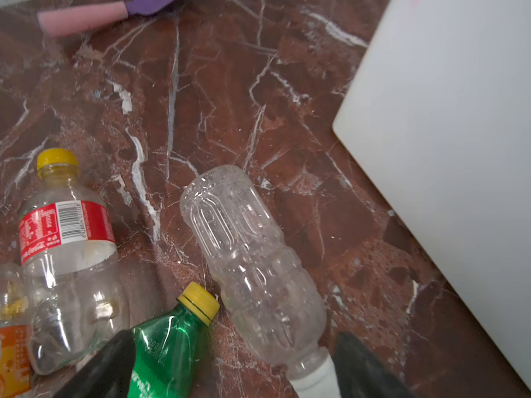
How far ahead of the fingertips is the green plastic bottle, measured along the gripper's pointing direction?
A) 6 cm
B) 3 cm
A) 6 cm
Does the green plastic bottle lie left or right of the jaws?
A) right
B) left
B) left
